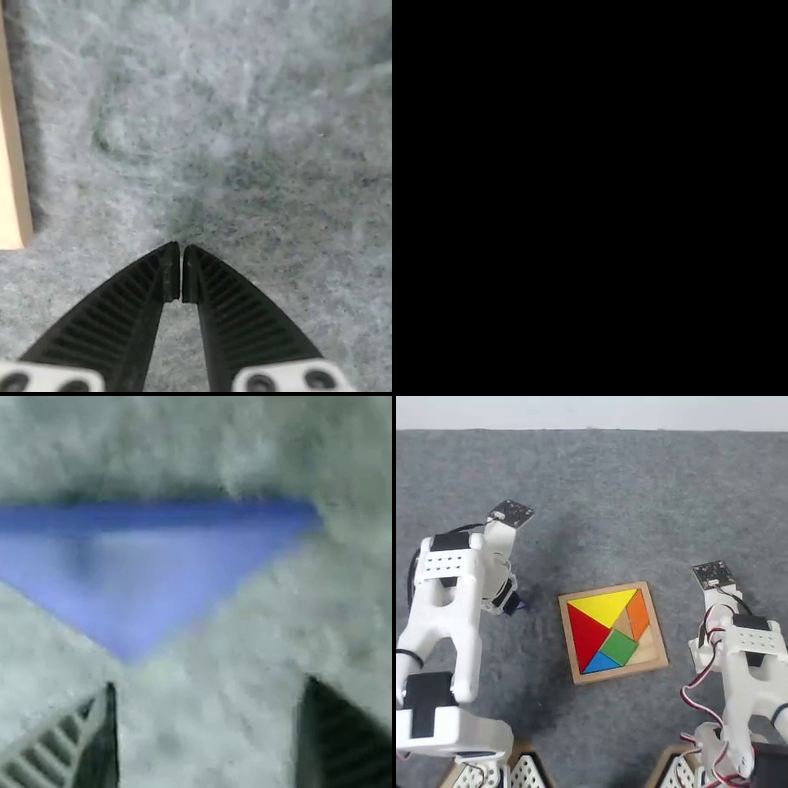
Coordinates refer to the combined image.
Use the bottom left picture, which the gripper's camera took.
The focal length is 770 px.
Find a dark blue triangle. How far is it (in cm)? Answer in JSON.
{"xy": [128, 566], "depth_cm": 14.8}
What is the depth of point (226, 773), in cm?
17.8
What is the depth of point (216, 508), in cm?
15.0
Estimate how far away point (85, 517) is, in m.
0.147
